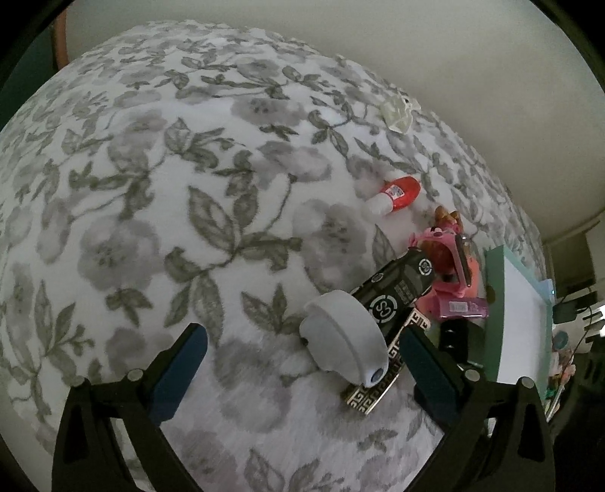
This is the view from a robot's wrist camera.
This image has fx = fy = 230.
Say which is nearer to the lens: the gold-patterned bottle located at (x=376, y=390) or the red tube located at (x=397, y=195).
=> the gold-patterned bottle
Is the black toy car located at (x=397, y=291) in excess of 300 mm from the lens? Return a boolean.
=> false
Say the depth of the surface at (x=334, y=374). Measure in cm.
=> about 14.6 cm
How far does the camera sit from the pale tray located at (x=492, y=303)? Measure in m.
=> about 0.203 m
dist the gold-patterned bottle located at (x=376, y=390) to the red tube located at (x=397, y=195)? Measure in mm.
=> about 158 mm
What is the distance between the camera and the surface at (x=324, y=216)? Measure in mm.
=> about 181 mm
